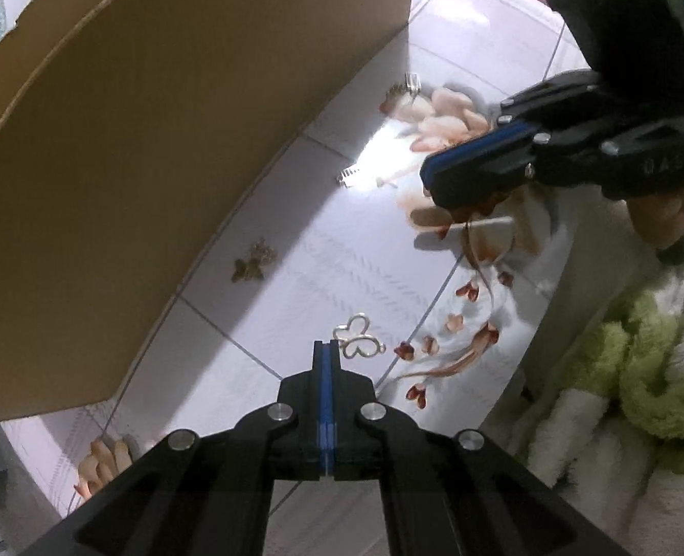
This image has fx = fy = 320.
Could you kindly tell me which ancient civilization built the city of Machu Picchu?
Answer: The Inca
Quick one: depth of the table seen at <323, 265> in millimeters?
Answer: 137
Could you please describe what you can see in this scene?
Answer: A pale surface with a printed floral pattern and dark lines holds a few small metallic pieces, including a butterfly-shaped outline and a darker gold one. A brown cardboard panel stands along the upper left, and fuzzy green and white fabric lies at the right. Black gripper parts with blue strips reach in from the bottom and the upper right.
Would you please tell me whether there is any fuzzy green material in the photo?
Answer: Yes, there is fuzzy green material on the right side.
